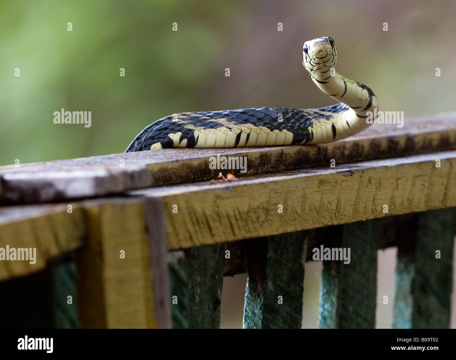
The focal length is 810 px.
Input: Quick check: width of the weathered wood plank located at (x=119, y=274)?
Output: Probably around 0.064 m.
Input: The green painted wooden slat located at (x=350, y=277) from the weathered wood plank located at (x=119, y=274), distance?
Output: I get 0.345 m.
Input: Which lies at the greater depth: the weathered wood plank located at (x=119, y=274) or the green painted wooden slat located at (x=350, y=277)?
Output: The green painted wooden slat is the farther one.
